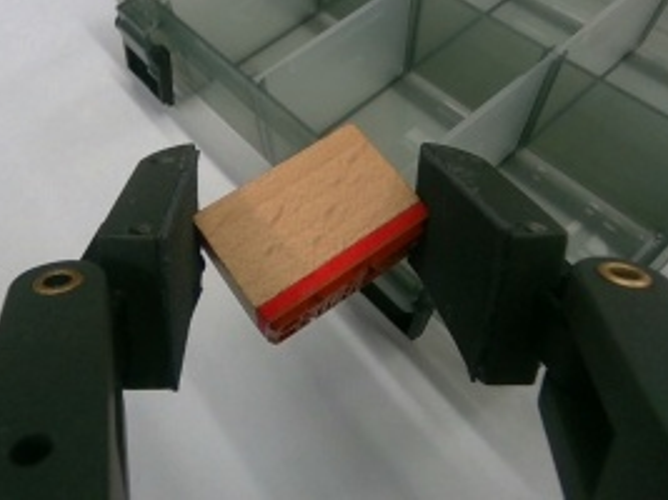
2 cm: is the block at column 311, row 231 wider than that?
yes
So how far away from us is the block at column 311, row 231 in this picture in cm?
8.6 cm
